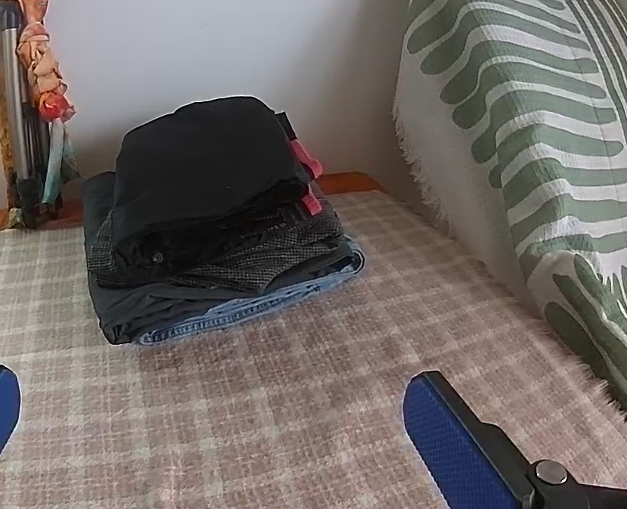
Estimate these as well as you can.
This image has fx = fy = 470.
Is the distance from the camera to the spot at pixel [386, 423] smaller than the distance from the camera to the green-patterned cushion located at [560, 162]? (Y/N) Y
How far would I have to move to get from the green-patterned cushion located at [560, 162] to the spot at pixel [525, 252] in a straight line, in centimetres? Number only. 13.7
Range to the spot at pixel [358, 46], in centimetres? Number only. 68.8
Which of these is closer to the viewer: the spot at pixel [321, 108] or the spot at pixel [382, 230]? spot at pixel [382, 230]
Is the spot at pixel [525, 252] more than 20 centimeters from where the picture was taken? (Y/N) Y
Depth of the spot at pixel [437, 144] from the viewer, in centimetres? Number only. 63.6
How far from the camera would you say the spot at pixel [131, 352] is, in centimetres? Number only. 39.0
